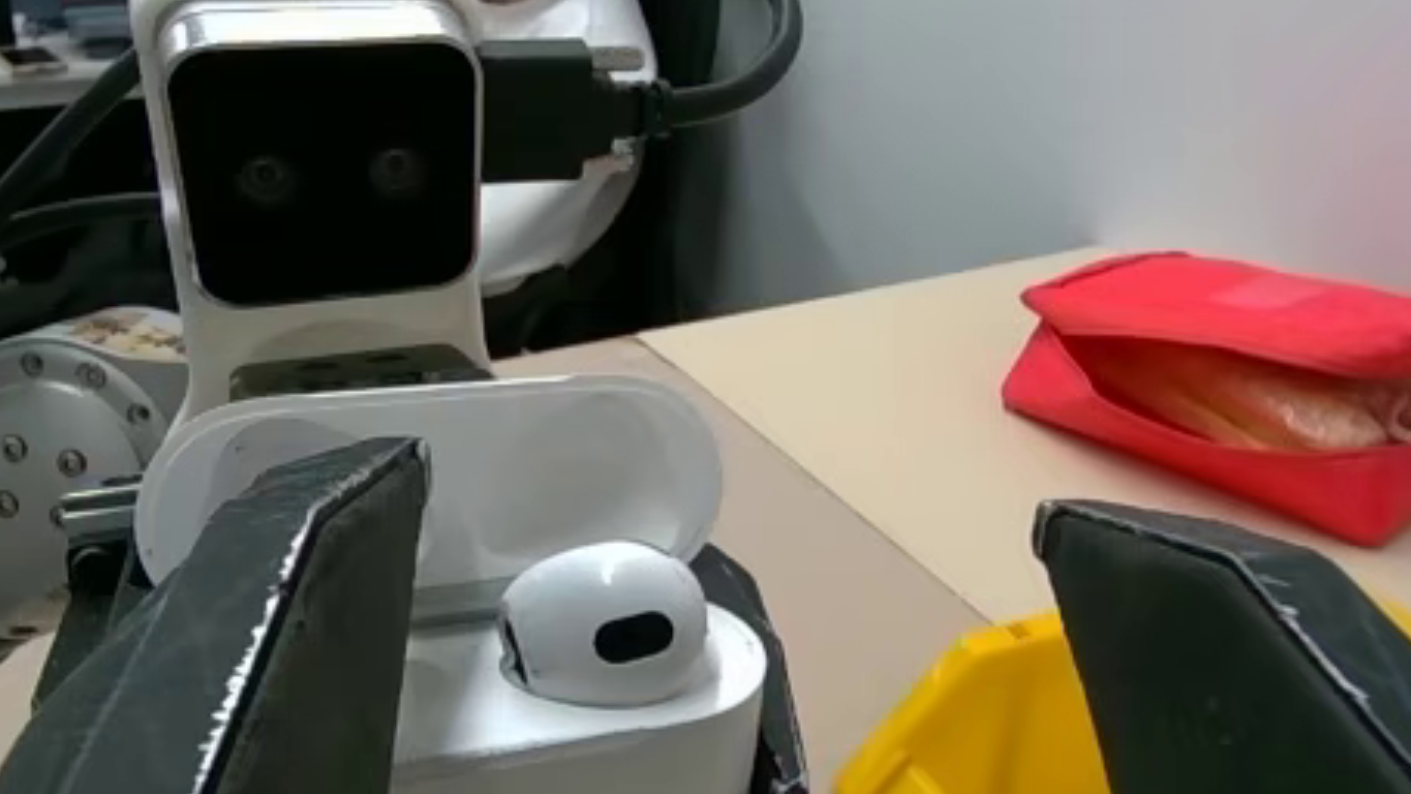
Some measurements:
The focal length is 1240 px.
Q1. Teleop here, how wide is the earbud near column 606, row 618 so I can set the jaws? Tell me briefly.
A1. Around 2.0 centimeters across.

Q2. Looking at this photo, what's the depth of the earbud near column 606, row 618? Tell me briefly.
A2. Its depth is about 11.9 centimeters.

